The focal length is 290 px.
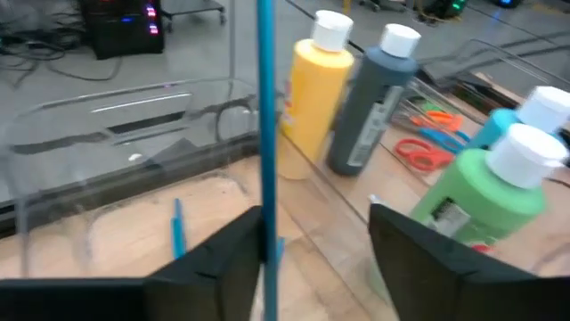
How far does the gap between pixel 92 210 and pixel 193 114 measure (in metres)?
0.123

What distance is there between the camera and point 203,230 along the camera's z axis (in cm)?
26.2

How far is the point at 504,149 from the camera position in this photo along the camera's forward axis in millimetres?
149

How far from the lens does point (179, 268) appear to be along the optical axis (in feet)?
0.200

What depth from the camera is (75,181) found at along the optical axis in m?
0.233

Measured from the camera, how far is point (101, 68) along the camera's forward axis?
1.871m

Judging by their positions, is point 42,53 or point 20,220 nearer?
point 20,220

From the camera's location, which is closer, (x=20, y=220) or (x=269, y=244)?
(x=269, y=244)

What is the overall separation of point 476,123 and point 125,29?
221.7 cm

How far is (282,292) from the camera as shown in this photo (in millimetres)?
237

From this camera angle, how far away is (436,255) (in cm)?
6.6

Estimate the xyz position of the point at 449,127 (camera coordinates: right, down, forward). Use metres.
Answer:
(0.249, -0.054, 0.440)

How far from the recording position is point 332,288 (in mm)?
246

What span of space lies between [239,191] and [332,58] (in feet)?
0.520

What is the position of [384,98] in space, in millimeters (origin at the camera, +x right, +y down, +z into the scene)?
(88, -59, 261)

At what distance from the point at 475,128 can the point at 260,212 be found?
486 millimetres

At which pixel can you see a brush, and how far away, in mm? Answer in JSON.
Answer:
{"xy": [265, 134], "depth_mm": 93}

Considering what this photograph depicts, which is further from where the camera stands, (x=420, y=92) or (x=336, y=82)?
(x=420, y=92)
